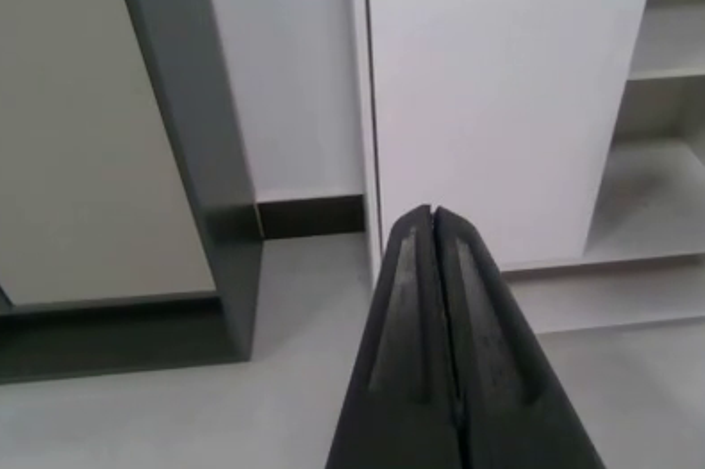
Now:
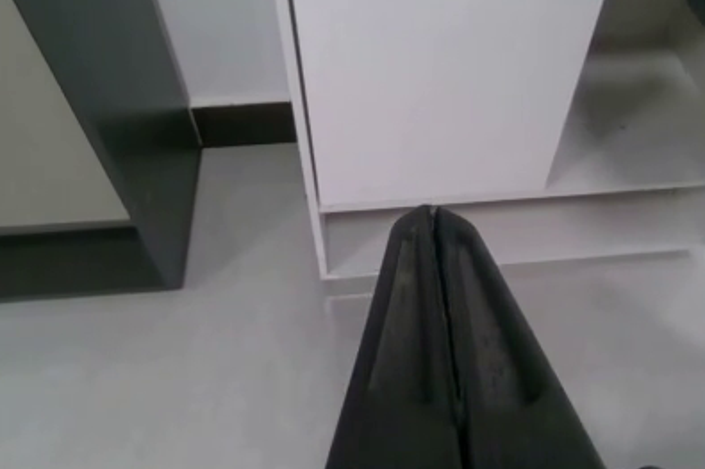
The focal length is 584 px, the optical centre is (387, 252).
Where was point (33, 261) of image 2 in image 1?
[116, 337]
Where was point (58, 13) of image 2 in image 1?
[180, 113]
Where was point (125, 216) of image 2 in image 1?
[212, 287]
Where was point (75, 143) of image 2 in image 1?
[181, 219]
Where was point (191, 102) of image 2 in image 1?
[257, 197]
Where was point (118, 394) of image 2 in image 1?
[194, 456]
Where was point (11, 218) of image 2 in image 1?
[113, 290]
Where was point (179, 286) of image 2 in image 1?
[247, 358]
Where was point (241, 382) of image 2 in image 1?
[309, 443]
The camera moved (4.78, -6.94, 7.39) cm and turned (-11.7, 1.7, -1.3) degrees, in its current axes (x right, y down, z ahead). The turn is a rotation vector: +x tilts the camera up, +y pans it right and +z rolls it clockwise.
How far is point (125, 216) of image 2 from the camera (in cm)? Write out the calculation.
Same point in image 1: (212, 287)
Lens distortion: small
With the camera's turn undone = (212, 287) rotated by (11.7, -1.7, 1.3) degrees = (192, 163)
Parallax in x = 192 - 125 = 67 px
Pixels from centre = 192 - 387 = -195 px
Depth = (focal length · move right - pixels from centre · move ahead) / parallax = (584 · 4.78 - (-195) · 7.39) / 67 = (2791.52 - (-1441.05)) / 67 = 4232.57 / 67 = 63.2 cm
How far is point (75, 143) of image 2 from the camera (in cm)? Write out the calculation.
Same point in image 1: (181, 219)
Lens distortion: small
With the camera's turn undone = (181, 219) rotated by (11.7, -1.7, 1.3) degrees = (156, 90)
Parallax in x = 156 - 75 = 81 px
Pixels from centre = 156 - 387 = -231 px
Depth = (focal length · move right - pixels from centre · move ahead) / parallax = (584 · 4.78 - (-231) · 7.39) / 81 = (2791.52 - (-1707.09)) / 81 = 4498.61 / 81 = 55.5 cm
